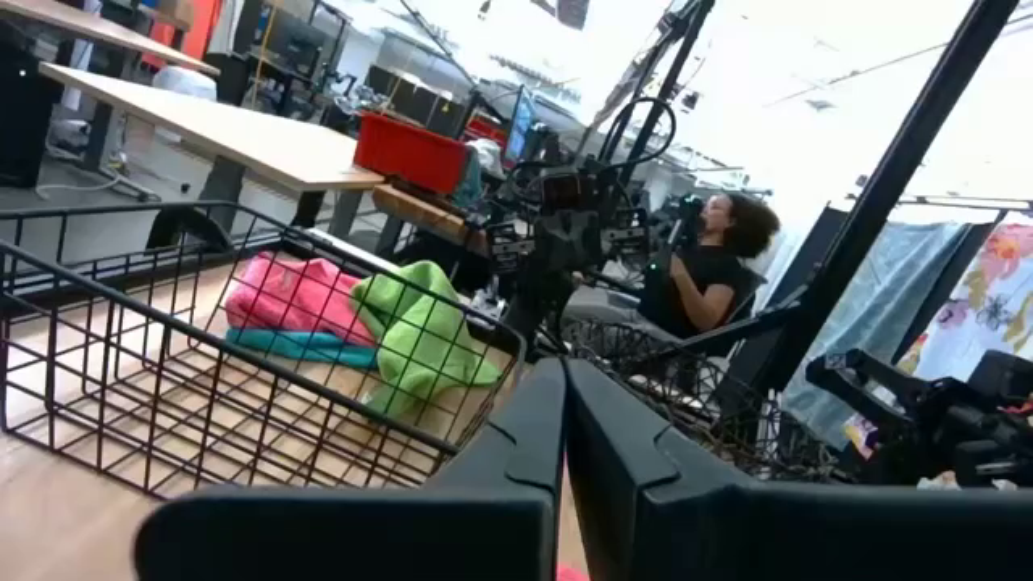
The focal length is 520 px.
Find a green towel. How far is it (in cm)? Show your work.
Pixel: (428, 360)
Edges: (394, 277), (434, 393)
Size in pixels = sqrt((434 - 394)^2 + (393 - 277)^2) = 123 px
Real size ≈ 12.2 cm
Distance from the camera = focal length * real size / size in pixels = 520 * 12.2 / 123 = 51.6 cm
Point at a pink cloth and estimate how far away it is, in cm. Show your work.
Pixel: (299, 304)
Edges: (297, 329), (307, 262)
Size in pixels = sqrt((307 - 297)^2 + (329 - 262)^2) = 68 px
Real size ≈ 6.9 cm
Distance from the camera = focal length * real size / size in pixels = 520 * 6.9 / 68 = 52.8 cm
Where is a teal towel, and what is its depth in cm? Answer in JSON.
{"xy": [307, 346], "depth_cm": 51.6}
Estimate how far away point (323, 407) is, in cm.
44.6
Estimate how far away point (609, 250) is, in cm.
61.5
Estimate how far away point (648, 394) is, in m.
0.726
